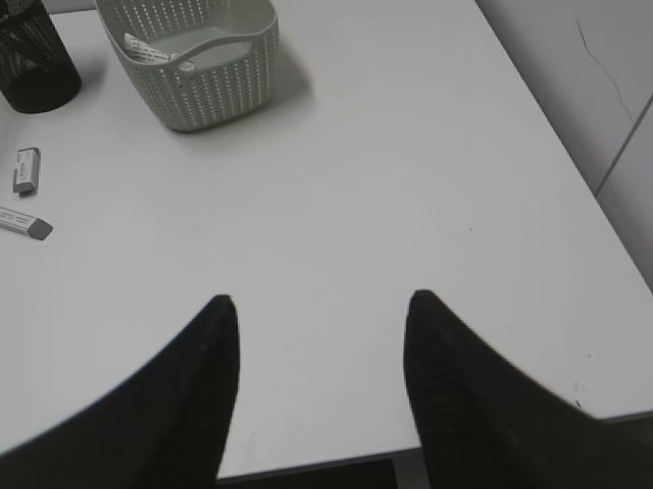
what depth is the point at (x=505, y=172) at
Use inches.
Roughly 17.6 inches from the viewpoint.
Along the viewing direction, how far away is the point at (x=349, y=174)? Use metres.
The point at (x=349, y=174) sits about 0.455 metres away.
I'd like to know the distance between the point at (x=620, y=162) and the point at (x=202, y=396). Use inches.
I'd say 16.7 inches.
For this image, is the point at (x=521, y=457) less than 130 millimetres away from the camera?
Yes.
